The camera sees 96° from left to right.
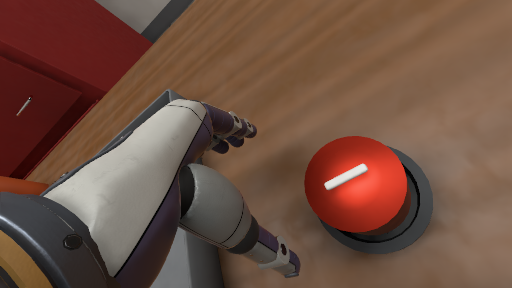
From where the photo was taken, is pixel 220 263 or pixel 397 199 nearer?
pixel 397 199

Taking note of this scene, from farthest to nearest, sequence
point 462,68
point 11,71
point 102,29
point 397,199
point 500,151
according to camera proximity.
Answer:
point 102,29
point 11,71
point 462,68
point 500,151
point 397,199

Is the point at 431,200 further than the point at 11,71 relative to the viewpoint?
No

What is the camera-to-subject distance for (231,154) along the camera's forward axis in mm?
324

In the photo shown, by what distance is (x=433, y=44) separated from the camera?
0.22 meters

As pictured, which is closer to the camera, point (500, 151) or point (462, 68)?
point (500, 151)

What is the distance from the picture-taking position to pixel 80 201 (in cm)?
6.7

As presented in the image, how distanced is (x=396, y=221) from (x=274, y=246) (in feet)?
0.30

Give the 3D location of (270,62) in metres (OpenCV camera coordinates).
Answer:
(0.022, -0.121, 0.343)

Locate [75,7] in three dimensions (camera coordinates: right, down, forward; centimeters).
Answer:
(-154.9, -117.1, 198.8)

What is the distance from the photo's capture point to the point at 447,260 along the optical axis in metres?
0.17

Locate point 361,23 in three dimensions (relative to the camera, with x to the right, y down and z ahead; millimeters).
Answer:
(126, -144, 277)

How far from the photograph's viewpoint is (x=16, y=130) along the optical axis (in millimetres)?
1760

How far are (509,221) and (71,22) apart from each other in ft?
8.46

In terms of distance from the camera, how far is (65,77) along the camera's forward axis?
159.6cm

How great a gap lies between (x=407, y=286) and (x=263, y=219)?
0.14 m

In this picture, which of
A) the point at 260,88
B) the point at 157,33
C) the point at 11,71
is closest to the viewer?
the point at 260,88

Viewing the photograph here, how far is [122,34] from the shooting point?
7.686 ft

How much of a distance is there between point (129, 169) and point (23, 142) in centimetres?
255.7

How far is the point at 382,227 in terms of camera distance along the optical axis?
5.93 inches

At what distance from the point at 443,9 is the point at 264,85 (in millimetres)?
208

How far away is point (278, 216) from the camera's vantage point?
0.830 ft

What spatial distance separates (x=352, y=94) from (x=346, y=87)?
0.01 metres
